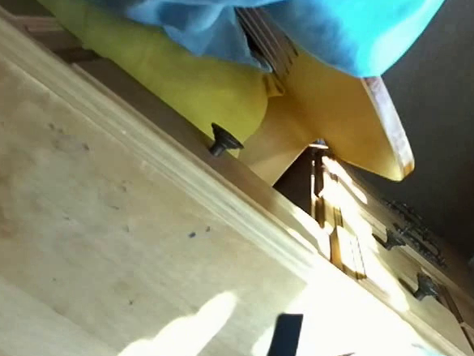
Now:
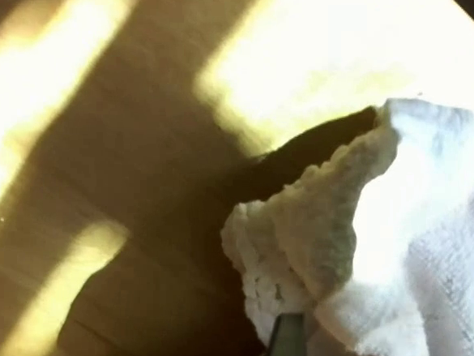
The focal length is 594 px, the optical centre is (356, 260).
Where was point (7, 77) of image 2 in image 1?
[164, 349]
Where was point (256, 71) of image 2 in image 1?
hidden
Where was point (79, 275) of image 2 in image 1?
out of view
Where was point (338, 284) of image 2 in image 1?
out of view
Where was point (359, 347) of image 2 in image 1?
out of view
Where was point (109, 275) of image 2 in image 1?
out of view
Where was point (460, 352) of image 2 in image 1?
out of view
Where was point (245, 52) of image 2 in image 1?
hidden
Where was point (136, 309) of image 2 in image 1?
out of view
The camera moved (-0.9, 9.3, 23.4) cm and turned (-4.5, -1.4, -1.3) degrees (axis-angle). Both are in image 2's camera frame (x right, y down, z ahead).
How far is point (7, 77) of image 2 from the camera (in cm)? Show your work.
In image 1: (164, 349)
Lens distortion: small
Corrected for the turn = (164, 349) rotated by (4.5, 1.4, 1.3) degrees = (180, 297)
Parallax in y = 297 - 77 = 220 px
Pixels from centre = 297 - 260 = 37 px
Depth = (focal length * move down - pixels from centre * move ahead) / parallax = (594 * 9.3 - 37 * 23.4) / 220 = (5524.2 - 865.8) / 220 = 4658.4 / 220 = 21.2 cm
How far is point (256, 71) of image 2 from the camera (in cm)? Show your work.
In image 1: hidden, so can't triangulate
Depth ≈ 21.4 cm
